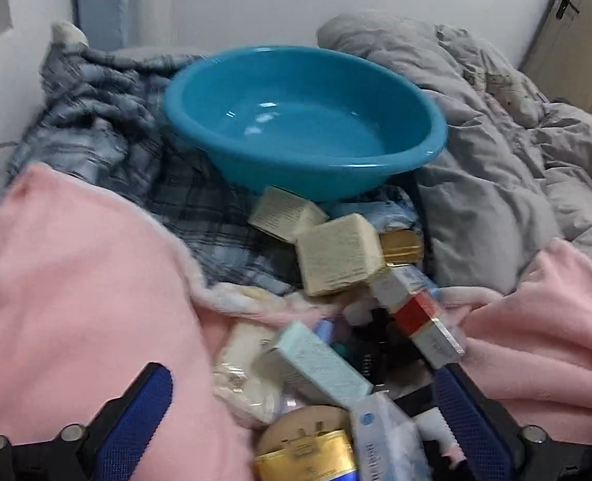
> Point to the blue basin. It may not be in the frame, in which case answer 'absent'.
[304, 119]
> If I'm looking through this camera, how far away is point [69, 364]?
Close to 12.0 centimeters.
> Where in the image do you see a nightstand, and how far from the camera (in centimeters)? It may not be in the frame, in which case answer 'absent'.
absent
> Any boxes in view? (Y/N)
Y.
